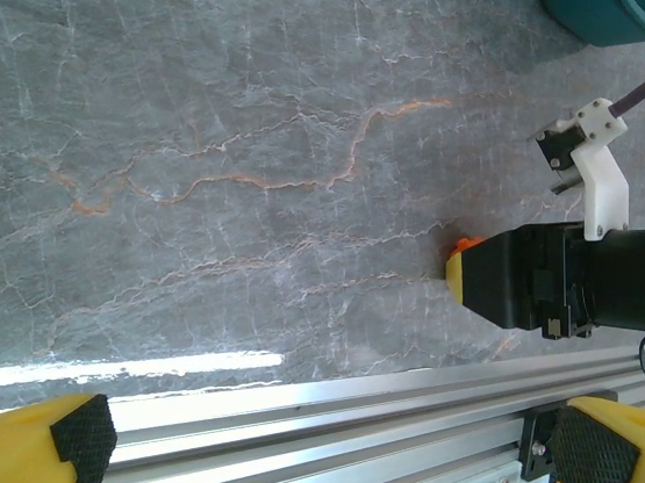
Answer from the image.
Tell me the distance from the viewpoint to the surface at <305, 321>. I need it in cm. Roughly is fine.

The distance from the camera to the surface at <305, 321> is 26 cm.

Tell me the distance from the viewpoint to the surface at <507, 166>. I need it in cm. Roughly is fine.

The surface at <507, 166> lies at roughly 37 cm from the camera.

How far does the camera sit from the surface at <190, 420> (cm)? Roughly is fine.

The depth of the surface at <190, 420> is 23 cm.

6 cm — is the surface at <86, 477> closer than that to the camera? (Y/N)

N

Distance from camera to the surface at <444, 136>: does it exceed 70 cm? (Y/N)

N

